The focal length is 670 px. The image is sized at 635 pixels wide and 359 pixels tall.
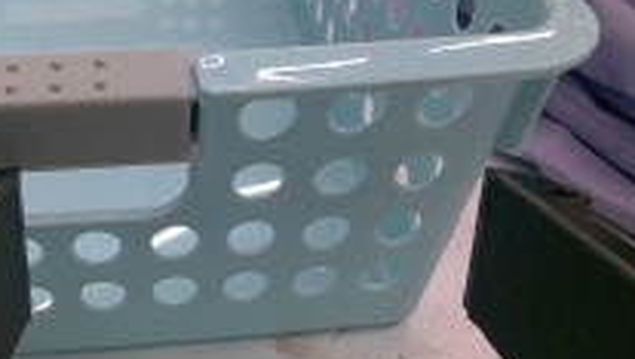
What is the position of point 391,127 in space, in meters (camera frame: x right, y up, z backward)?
(0.011, 0.008, -0.110)

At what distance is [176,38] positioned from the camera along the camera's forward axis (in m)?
0.259

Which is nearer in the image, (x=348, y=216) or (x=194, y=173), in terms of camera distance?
(x=194, y=173)

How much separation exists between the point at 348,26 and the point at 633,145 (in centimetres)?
9.2

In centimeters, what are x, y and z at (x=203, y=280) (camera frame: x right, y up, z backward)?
(-2.3, -2.1, -13.3)

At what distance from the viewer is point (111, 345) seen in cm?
15.0

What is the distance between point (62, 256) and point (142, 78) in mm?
46

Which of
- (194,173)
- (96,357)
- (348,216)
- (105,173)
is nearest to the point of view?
(194,173)

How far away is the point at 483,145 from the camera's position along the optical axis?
122mm

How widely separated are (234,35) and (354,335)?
0.475ft

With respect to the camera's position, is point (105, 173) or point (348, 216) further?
point (105, 173)

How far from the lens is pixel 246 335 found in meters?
0.159

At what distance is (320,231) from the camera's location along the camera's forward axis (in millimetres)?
138

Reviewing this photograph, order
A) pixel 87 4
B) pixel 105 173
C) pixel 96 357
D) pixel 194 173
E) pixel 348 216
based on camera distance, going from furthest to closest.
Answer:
pixel 87 4
pixel 105 173
pixel 96 357
pixel 348 216
pixel 194 173

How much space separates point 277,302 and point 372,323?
28mm

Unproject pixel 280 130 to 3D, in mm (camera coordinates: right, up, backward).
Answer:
(-6, 7, -103)

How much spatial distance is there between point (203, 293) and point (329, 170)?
0.039m

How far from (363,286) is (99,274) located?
0.061 m

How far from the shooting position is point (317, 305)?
0.157 meters

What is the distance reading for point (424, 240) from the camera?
0.471ft

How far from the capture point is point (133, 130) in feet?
0.294

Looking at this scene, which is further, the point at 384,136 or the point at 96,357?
the point at 96,357

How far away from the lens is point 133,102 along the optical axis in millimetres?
86
